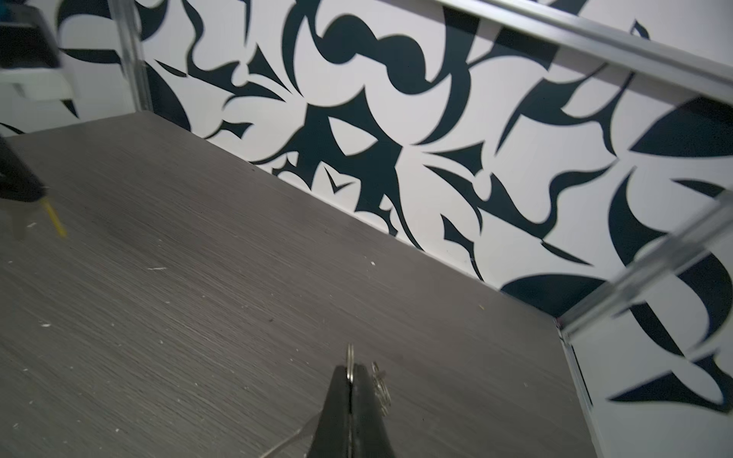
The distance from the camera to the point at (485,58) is 420 mm.
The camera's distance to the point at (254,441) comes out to 271 mm.
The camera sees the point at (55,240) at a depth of 370 mm.
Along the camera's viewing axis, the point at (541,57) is 394 mm out.
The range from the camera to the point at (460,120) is 476 mm.
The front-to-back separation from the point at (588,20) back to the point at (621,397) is 84 mm.
